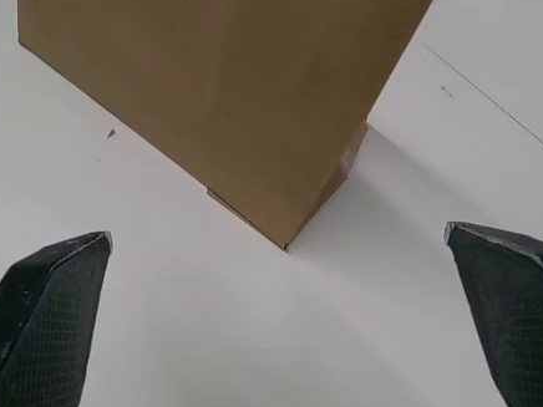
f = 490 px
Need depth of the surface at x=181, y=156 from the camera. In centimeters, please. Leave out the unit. 25.2
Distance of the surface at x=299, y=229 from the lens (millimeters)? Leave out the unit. 237
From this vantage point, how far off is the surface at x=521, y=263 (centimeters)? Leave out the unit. 8.0
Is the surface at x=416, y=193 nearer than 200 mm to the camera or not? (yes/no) No.
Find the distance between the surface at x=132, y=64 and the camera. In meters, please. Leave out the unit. 0.236
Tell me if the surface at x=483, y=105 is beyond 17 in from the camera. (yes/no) No.
